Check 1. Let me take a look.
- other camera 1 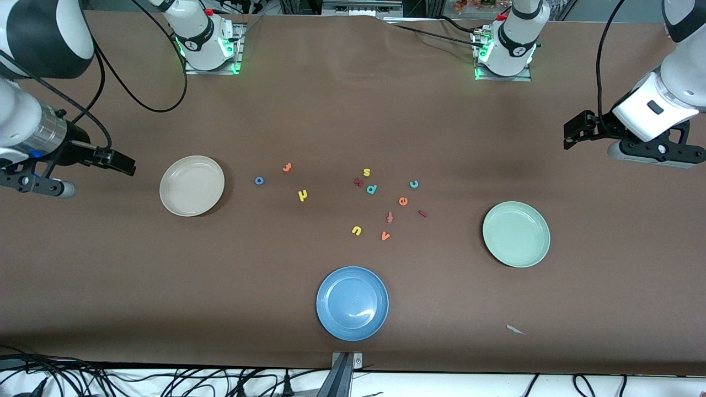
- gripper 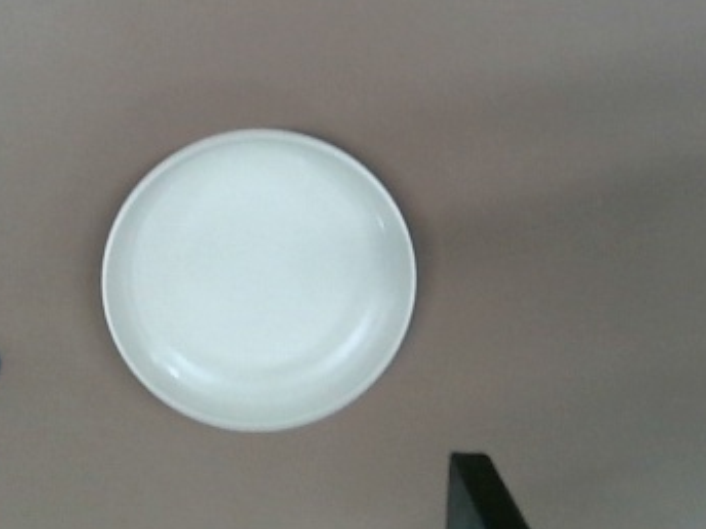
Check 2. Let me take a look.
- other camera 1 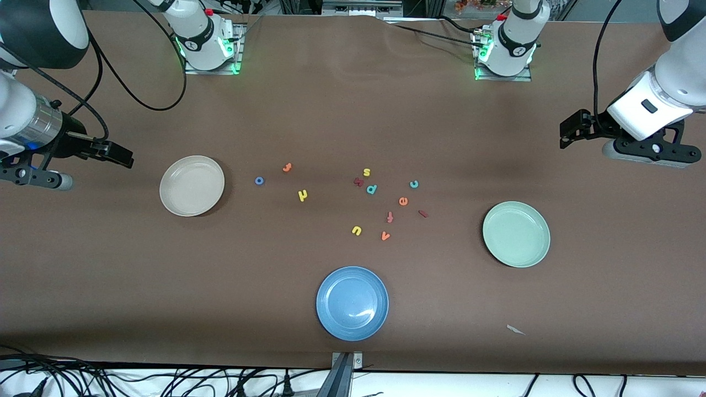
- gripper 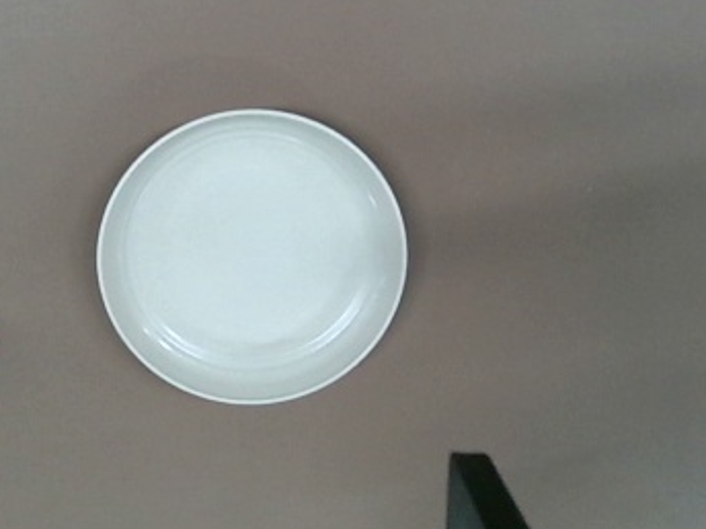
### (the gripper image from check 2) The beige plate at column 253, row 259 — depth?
53.0 cm

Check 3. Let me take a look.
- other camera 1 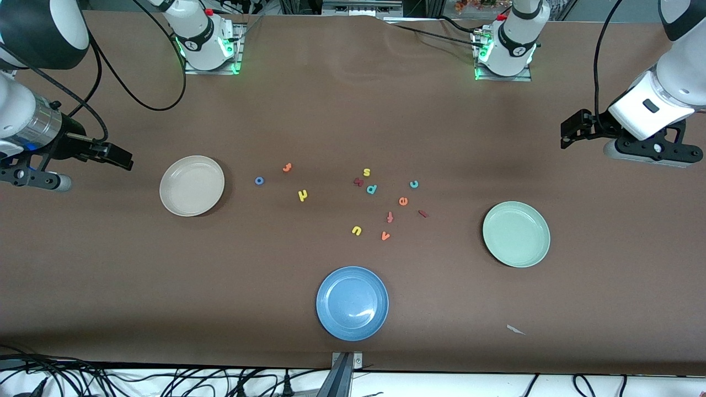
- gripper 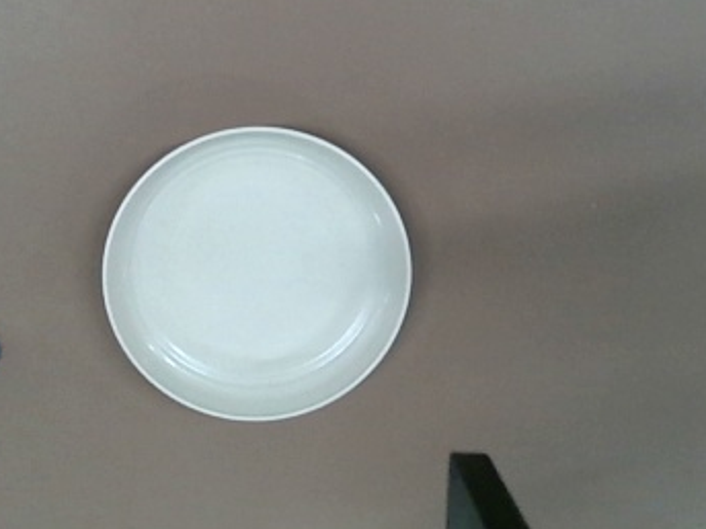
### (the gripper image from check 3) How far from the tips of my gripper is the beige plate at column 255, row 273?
36.7 cm

